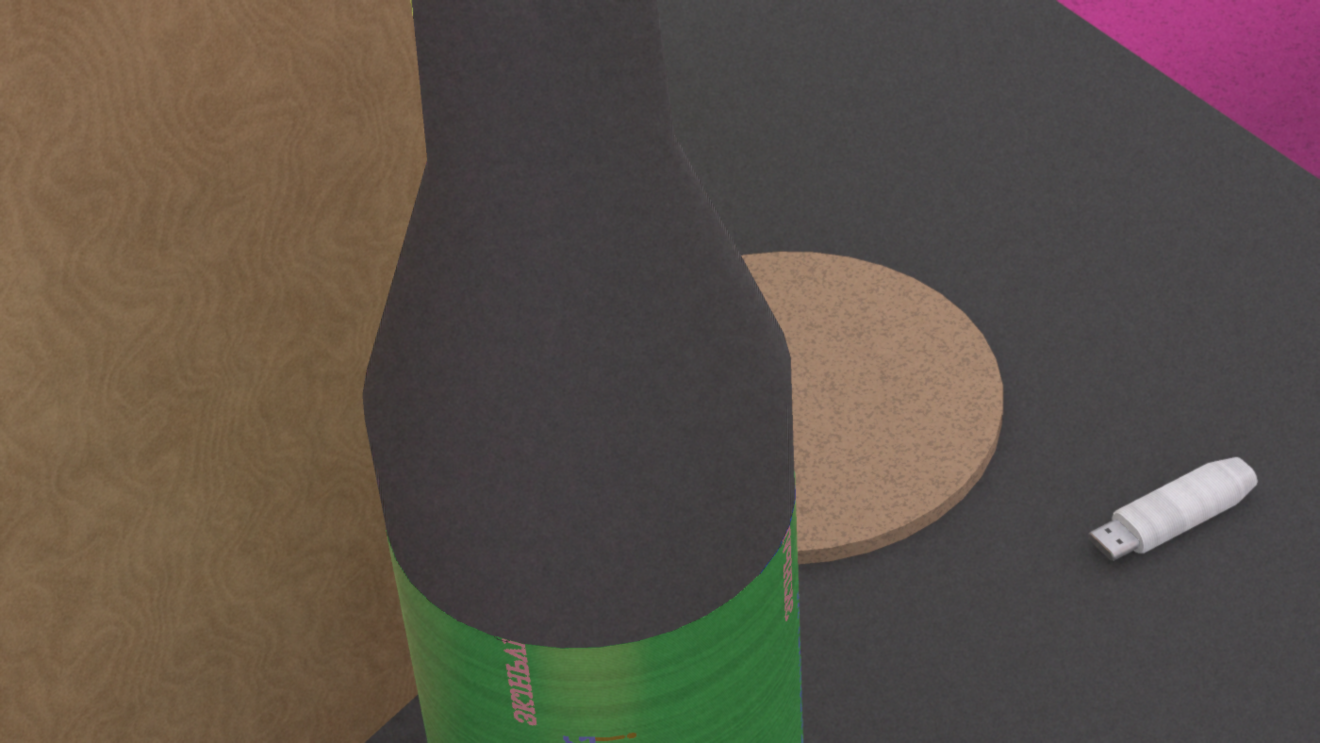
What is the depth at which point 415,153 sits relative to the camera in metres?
0.406

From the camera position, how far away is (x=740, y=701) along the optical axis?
1.154ft

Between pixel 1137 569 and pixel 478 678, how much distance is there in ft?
0.625

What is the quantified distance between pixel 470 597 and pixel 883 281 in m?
0.240

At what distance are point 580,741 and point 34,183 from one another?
0.110 m

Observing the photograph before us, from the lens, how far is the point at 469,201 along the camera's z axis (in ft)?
0.985

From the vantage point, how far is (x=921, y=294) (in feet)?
1.798

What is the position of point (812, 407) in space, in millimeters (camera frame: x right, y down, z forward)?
(33, 8, 523)

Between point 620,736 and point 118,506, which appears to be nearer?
point 620,736

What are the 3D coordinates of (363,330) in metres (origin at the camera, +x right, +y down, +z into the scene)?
(-0.051, -0.007, 0.415)

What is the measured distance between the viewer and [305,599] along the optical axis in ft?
1.423

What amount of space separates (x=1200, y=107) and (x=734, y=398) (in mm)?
314

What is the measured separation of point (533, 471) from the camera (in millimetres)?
313

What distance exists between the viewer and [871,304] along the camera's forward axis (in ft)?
1.794

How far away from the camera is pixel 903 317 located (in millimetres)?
543

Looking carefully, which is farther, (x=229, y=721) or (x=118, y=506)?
(x=229, y=721)
